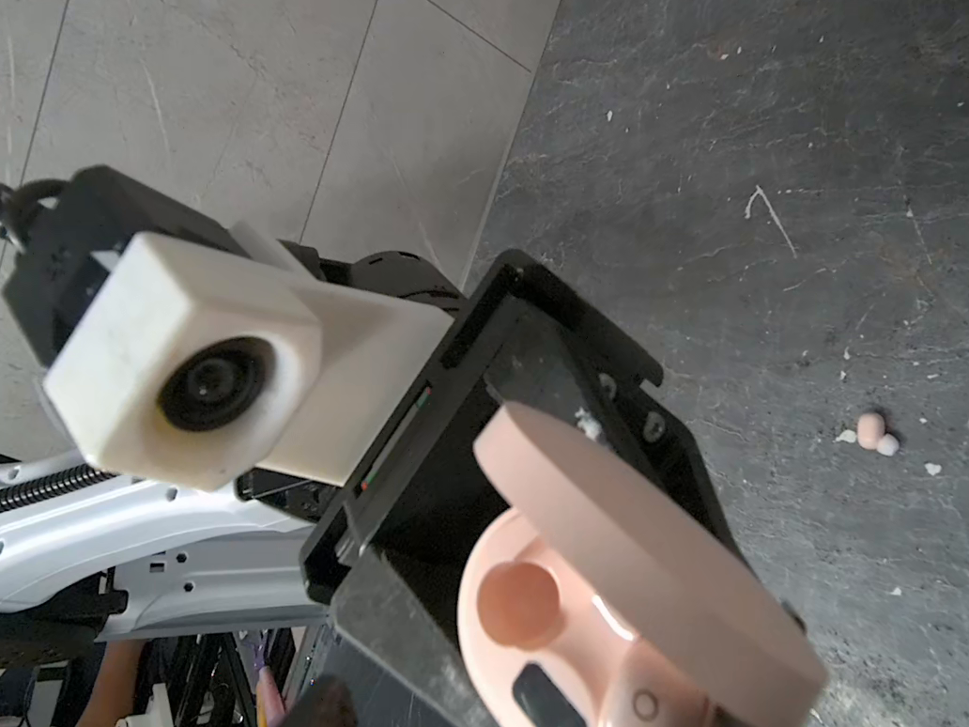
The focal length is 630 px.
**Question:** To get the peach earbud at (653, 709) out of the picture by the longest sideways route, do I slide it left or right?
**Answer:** Left

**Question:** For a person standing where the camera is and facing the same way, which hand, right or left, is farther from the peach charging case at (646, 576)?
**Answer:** Left

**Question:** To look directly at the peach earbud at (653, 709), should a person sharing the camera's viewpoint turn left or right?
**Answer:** Right

